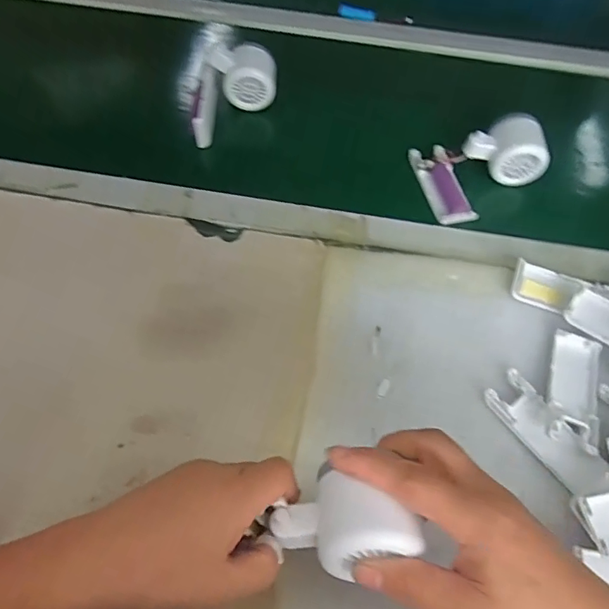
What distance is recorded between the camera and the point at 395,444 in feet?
0.913

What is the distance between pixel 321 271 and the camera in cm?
46.8

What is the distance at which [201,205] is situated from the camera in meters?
0.505

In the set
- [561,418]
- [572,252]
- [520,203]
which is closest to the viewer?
[561,418]

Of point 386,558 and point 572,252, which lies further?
point 572,252

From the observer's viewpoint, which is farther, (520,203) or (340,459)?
(520,203)

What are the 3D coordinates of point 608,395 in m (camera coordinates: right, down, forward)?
(0.253, 0.076, 0.403)

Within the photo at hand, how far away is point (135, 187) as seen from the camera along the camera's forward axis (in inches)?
20.10

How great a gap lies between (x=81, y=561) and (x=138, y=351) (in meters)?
0.210

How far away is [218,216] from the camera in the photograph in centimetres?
50.4

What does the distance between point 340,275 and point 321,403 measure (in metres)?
0.127

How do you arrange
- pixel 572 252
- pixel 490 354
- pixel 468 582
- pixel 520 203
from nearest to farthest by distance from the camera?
pixel 468 582 < pixel 490 354 < pixel 572 252 < pixel 520 203

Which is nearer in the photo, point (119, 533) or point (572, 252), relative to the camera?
point (119, 533)

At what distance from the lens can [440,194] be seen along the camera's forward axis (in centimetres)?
51.9

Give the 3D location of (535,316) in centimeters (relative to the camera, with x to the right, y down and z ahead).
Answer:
(20.9, 1.1, 43.7)

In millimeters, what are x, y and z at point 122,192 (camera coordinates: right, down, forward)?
(-193, -118, 512)

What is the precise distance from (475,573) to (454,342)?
24.1 centimetres

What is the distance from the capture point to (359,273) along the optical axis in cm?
46.6

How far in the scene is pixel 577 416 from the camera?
0.395m

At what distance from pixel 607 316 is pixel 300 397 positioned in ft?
0.915

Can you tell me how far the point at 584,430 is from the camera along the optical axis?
0.385m

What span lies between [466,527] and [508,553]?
20 millimetres

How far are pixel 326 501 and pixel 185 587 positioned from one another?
8.3 centimetres
